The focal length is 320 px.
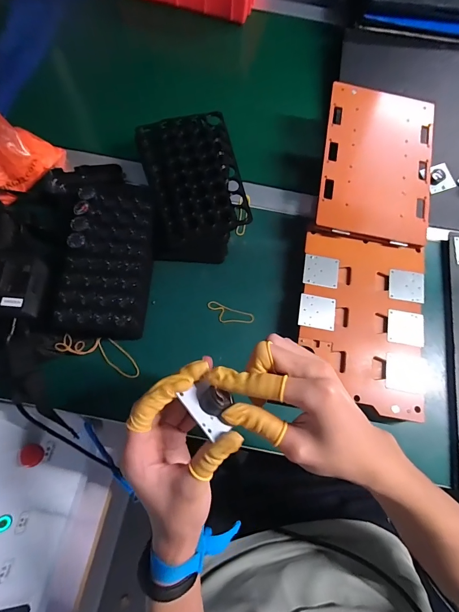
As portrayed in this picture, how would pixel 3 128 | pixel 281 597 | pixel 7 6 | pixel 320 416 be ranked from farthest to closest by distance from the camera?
pixel 7 6, pixel 3 128, pixel 281 597, pixel 320 416

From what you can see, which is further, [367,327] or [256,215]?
[256,215]

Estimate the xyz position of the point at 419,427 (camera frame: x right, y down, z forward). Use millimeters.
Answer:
(255, 163, 435)

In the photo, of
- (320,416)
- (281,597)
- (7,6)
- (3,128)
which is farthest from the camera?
(7,6)

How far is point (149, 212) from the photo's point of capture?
45.9 centimetres

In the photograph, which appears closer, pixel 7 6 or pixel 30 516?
pixel 30 516

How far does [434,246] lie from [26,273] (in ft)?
1.945

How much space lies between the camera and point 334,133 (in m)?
0.468

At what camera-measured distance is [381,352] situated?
16.63 inches

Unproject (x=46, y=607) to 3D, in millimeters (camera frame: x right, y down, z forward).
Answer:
(-273, 449, 484)

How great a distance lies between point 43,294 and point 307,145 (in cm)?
52.1

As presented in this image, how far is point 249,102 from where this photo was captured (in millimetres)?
692

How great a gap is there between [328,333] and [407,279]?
0.139 meters

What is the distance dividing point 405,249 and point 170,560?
1.510 feet

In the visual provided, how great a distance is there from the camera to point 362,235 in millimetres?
459

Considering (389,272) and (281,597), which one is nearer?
(281,597)

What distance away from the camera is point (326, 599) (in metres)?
0.365

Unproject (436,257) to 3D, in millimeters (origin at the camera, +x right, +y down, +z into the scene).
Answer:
(321, -76, 504)

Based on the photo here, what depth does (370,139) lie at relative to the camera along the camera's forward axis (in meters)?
0.471

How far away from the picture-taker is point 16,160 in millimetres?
449

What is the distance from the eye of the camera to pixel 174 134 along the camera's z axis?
47.2 centimetres

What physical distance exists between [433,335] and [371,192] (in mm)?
224

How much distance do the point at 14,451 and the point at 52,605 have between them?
0.850 ft
